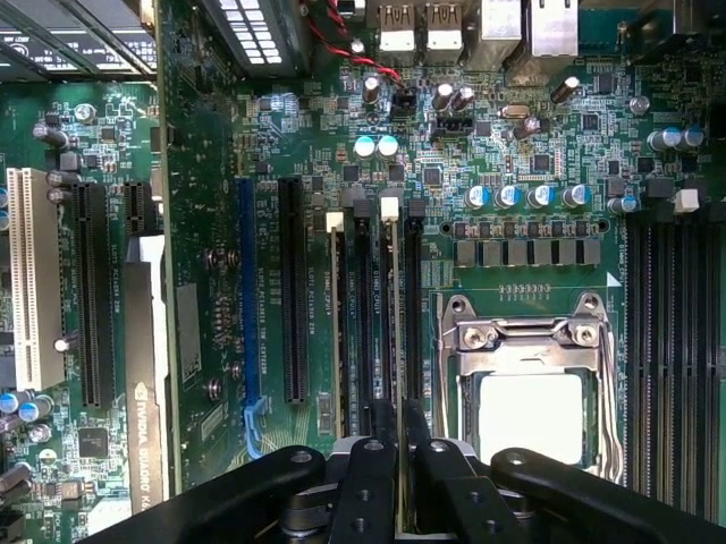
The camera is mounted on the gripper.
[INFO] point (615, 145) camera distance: 7.3 inches
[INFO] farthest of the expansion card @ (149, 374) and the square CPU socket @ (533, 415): the square CPU socket
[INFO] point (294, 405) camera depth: 7.4 inches
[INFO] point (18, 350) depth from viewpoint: 6.7 inches
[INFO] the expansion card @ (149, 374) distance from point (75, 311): 3.7 inches
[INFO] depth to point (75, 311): 7.2 inches
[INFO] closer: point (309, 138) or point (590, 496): point (590, 496)
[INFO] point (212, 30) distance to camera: 5.6 inches
